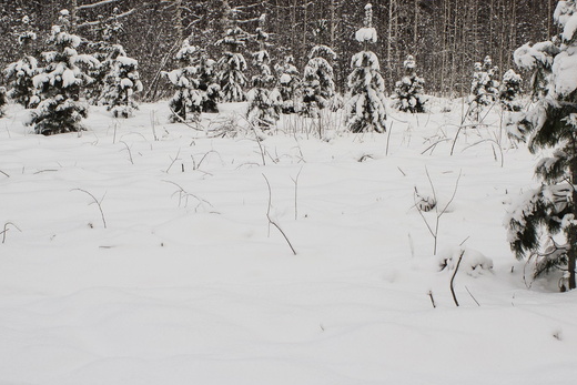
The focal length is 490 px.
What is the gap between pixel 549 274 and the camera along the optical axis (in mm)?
2861

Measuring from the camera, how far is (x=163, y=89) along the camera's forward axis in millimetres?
17690

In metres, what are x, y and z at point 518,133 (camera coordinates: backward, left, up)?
(-2.57, -1.18, 0.31)

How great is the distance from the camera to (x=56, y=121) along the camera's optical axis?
864cm

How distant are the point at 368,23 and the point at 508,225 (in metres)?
7.72

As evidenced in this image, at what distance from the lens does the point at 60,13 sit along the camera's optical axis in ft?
28.5

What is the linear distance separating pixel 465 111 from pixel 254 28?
1017 centimetres

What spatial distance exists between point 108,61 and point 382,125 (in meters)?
7.78

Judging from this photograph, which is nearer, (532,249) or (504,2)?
(532,249)

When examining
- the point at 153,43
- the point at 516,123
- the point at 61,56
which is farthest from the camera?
the point at 153,43

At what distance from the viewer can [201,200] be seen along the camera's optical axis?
397 cm

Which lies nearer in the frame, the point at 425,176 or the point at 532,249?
the point at 532,249

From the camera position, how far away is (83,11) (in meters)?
19.2

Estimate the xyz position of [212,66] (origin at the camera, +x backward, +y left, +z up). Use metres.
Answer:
(-12.17, 1.95, 3.24)

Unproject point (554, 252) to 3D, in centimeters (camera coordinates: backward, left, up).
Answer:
(-272, -143, -32)

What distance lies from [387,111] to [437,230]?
6453 millimetres

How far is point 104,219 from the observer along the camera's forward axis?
11.9ft

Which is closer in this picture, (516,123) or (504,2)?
(516,123)

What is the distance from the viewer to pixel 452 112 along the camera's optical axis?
1344 centimetres

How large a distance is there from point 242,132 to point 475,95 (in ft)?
31.2

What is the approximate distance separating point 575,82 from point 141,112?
11908 mm

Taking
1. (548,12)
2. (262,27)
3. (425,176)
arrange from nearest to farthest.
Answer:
(425,176)
(262,27)
(548,12)

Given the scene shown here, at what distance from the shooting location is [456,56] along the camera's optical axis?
71.4 feet
